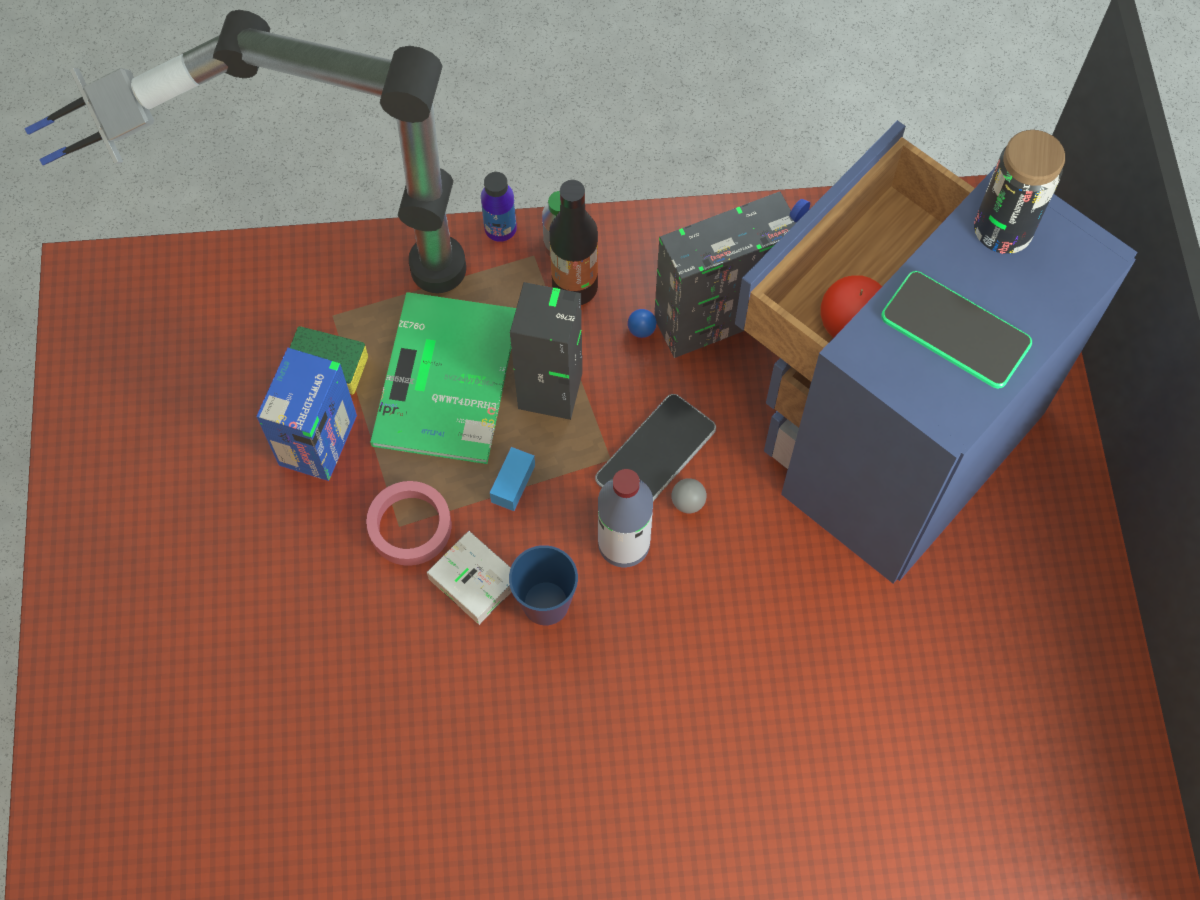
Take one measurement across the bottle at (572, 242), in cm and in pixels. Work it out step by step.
Physical size ≈ 5.8 cm
Edge pixels: (550, 242), (597, 242)
Size in pixels = 597 − 550 = 47 px
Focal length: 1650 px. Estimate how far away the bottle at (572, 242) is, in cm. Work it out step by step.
Distance = focal length × physical size / size in pixels = 1650 × 5.8 / 47 = 203.6 cm
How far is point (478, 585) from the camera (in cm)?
197.2
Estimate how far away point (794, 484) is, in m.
2.00
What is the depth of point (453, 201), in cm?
329.3
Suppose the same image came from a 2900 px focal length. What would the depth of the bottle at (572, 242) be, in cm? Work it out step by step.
Distance = focal length × physical size / size in pixels = 2900 × 5.8 / 47 = 357.9 cm
